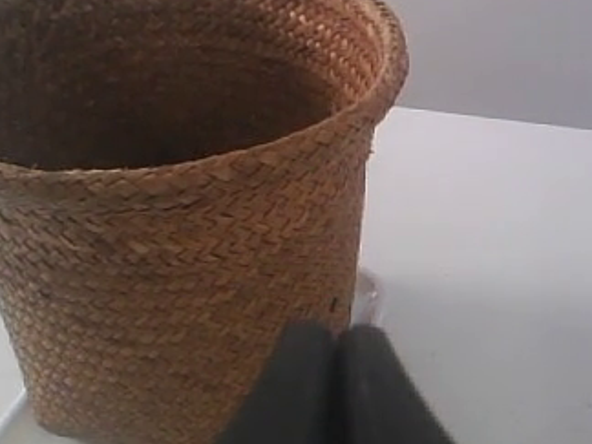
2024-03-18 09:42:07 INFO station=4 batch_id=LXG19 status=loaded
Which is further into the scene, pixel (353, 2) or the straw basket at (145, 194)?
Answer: pixel (353, 2)
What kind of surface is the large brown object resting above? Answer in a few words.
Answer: A white surface
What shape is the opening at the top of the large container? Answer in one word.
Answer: Round
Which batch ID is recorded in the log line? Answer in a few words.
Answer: LXG19
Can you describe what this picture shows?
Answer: A large brown woven basket stands on a white surface, with dark, blurry gripper fingers at the bottom of the view.
